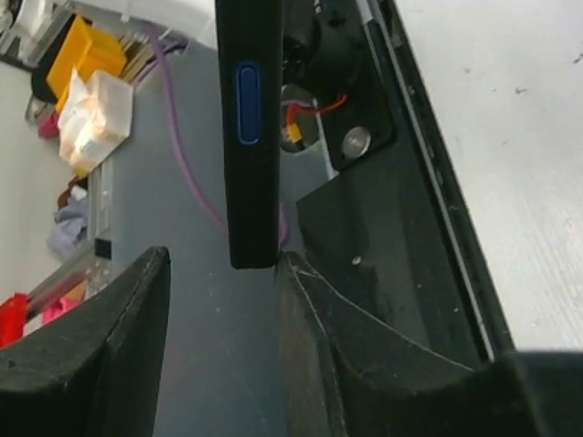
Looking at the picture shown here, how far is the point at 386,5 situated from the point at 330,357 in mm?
516

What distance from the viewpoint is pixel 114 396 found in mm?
75

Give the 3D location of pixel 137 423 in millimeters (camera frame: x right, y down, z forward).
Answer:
(-26, 35, 96)

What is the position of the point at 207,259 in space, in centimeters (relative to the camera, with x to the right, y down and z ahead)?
(-9.7, 4.7, 64.7)

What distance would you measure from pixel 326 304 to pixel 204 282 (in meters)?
0.55

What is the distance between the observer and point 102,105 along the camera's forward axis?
2.779 feet

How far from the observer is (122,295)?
0.339ft

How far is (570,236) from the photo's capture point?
1.221ft

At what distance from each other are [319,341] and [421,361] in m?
0.01

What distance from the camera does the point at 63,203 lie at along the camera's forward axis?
283.0 cm

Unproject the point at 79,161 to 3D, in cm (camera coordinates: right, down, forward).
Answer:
(-35.9, -9.6, 92.5)

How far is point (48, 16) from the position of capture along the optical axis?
1317 mm

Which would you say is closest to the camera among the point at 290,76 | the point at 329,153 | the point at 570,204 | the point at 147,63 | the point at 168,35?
the point at 570,204

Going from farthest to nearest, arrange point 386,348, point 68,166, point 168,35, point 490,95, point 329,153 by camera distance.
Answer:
point 68,166 > point 168,35 > point 329,153 > point 490,95 > point 386,348

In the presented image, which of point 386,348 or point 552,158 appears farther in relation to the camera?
point 552,158

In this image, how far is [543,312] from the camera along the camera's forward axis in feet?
1.23

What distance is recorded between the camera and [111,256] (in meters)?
0.83

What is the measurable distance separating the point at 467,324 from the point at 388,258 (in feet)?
0.28

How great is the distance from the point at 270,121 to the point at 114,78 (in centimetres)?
85.2

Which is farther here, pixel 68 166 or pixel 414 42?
pixel 68 166

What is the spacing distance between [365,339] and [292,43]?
1.319 feet

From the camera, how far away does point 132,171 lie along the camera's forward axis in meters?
0.84

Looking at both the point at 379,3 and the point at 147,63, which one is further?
the point at 147,63
